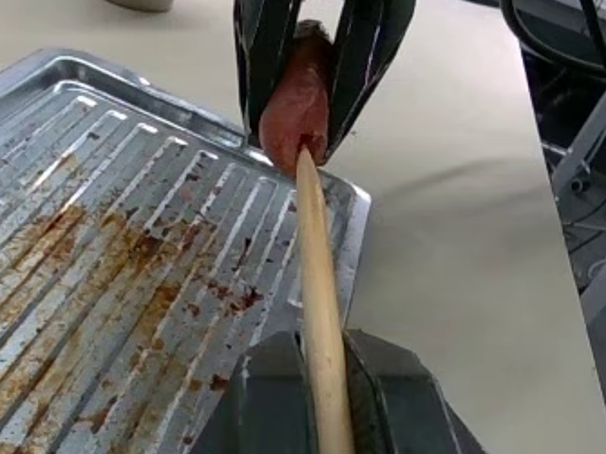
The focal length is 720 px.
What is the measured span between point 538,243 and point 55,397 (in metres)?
0.238

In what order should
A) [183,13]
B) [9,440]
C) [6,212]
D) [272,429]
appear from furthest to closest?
[183,13] > [6,212] > [9,440] > [272,429]

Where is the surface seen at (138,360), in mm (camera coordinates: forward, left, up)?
(181, 43, -35)

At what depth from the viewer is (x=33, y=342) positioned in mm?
174

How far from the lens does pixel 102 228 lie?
0.728 feet

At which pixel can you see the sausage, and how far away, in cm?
(299, 96), 16.6 cm

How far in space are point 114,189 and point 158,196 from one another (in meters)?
0.015

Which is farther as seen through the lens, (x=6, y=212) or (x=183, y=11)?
(x=183, y=11)

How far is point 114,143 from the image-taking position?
0.265 metres

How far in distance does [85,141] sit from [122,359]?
0.108 metres

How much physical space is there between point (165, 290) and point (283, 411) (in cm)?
14.2

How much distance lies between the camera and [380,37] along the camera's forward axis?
0.179m

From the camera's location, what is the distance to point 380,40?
179 millimetres

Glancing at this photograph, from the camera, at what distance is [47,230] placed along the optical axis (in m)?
0.212

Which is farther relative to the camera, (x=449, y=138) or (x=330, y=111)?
(x=449, y=138)

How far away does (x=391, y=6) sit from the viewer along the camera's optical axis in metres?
0.181

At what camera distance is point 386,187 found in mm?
330

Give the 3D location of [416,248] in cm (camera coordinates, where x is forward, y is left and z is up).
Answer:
(29.2, -4.6, -1.0)
